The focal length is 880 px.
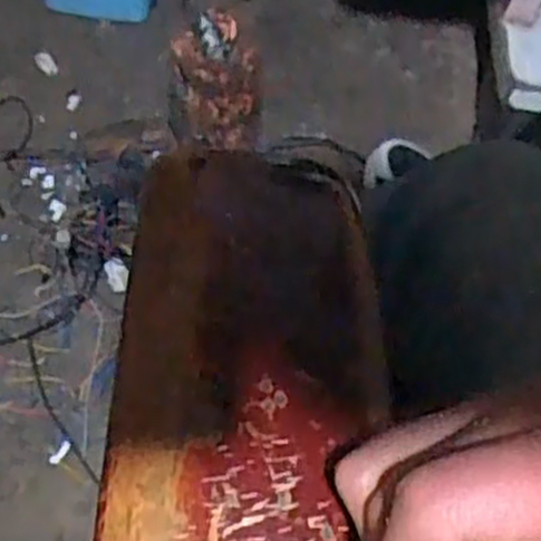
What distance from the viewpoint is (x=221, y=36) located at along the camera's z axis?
89.1 centimetres

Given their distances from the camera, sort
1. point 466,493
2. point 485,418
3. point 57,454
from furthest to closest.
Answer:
point 57,454 > point 485,418 > point 466,493

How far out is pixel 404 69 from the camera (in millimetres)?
1148

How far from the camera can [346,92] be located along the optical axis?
107.9cm

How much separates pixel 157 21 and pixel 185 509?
0.875 meters

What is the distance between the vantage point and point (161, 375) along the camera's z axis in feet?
0.847

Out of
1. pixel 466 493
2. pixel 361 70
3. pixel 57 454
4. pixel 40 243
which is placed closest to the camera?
pixel 466 493

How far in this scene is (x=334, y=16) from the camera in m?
1.148

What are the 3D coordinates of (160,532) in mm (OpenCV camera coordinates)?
(-29, 68, 234)

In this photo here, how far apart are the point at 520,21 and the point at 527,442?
96.0cm

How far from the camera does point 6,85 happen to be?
3.192ft

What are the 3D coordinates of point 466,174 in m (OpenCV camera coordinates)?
(0.105, -0.052, 0.478)

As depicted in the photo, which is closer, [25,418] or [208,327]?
[208,327]

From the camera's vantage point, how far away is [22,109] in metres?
0.966

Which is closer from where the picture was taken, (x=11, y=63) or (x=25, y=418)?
(x=25, y=418)

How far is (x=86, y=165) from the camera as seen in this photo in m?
0.951

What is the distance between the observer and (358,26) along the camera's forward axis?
116.0cm

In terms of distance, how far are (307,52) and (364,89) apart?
91 millimetres

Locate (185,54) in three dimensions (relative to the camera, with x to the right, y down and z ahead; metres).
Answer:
(-0.086, -0.221, 0.882)

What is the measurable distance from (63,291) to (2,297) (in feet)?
0.201

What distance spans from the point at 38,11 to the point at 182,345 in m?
0.867

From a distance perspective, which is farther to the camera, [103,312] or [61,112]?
[61,112]

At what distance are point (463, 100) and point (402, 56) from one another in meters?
0.101
